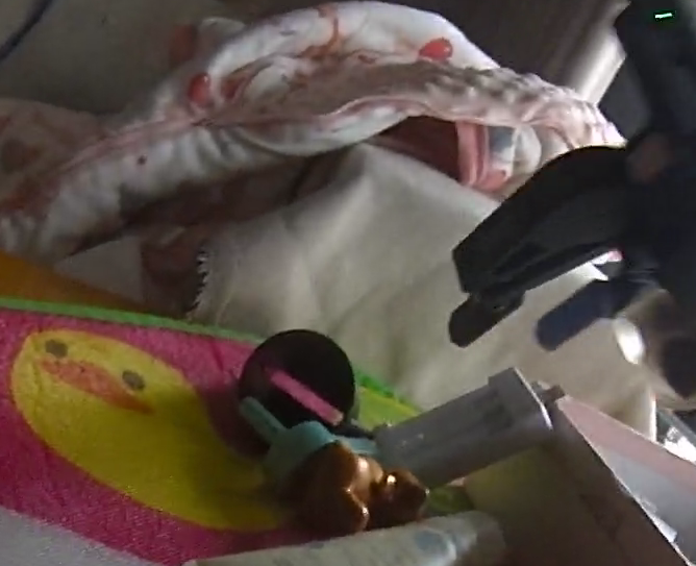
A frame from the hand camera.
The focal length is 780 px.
measured depth of the grey-white cylinder at x=476, y=424:
34.5 cm
white tube pixel:
x=393, y=564
